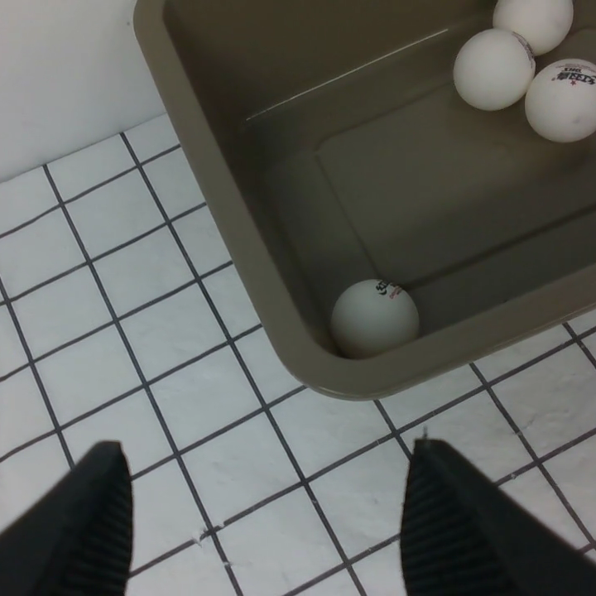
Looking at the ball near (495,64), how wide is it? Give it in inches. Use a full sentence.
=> For the ball near (495,64), the width is 1.6 in.
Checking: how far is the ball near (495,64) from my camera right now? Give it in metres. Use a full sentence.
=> Along the camera's viewing axis, the ball near (495,64) is 0.381 m out.
